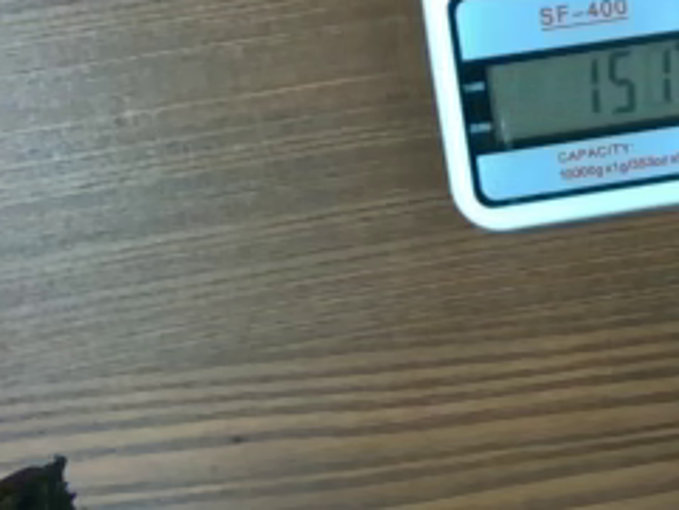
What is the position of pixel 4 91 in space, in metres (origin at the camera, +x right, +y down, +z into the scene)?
(-0.089, -0.045, 0.268)

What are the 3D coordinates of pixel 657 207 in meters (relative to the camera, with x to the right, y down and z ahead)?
(0.089, -0.013, 0.245)

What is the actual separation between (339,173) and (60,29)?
0.276ft

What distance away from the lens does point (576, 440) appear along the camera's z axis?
25.7cm

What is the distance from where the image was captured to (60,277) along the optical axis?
272 millimetres

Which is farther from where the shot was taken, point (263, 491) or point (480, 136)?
point (263, 491)

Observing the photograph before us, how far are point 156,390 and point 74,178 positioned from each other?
62mm

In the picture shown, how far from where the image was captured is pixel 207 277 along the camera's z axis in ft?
0.872

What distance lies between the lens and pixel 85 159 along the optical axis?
0.875ft

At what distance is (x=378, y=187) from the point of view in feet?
0.840

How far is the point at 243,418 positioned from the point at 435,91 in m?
0.106

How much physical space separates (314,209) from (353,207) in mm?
11

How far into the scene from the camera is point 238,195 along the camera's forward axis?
262 mm

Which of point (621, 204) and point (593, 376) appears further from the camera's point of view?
point (593, 376)

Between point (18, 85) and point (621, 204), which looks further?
point (18, 85)

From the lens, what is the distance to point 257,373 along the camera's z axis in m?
0.267

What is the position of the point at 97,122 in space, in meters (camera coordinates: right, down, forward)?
(-0.064, -0.036, 0.265)

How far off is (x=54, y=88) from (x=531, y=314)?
14.4 centimetres

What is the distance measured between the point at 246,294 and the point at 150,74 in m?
0.065

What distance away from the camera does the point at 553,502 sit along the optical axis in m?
0.260

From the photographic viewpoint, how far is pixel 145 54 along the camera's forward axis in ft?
0.856
